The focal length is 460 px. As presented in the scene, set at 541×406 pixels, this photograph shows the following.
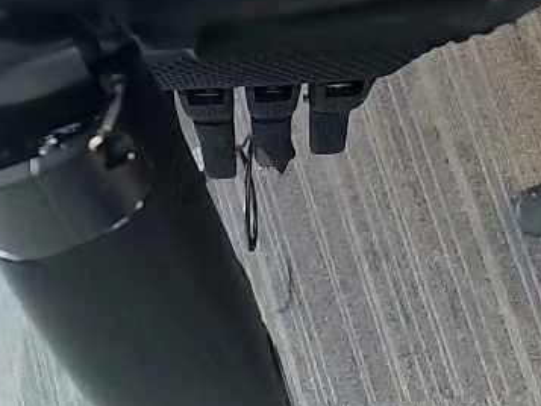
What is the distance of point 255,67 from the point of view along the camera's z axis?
0.06 meters

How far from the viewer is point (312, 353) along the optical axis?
0.64 m

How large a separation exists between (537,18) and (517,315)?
0.32 meters

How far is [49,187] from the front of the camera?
0.05m

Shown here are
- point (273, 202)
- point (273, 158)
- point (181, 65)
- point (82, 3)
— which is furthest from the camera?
point (273, 202)

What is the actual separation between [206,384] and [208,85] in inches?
1.78

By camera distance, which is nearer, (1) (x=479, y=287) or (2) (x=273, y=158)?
(2) (x=273, y=158)

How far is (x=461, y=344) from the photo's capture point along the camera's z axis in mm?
564

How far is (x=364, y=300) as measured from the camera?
1.983 feet

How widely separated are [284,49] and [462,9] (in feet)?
0.06

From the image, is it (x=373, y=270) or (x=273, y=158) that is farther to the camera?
(x=373, y=270)

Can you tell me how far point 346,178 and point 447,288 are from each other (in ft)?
0.57

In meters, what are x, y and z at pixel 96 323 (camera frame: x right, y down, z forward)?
(-0.023, 0.016, 0.058)

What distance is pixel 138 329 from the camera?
2.33 inches

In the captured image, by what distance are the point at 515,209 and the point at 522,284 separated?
81 millimetres

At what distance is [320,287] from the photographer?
2.059ft

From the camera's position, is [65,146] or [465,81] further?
[465,81]

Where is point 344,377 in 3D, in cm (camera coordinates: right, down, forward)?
(9.5, 23.1, 62.4)

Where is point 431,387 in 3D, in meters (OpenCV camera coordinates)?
(0.190, 0.221, 0.581)

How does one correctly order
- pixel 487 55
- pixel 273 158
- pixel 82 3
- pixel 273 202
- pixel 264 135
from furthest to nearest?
pixel 273 202, pixel 487 55, pixel 273 158, pixel 264 135, pixel 82 3

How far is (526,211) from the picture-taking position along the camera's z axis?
1.715 feet

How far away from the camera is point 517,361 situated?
1.780ft

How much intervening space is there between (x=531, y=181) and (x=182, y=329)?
0.55 meters
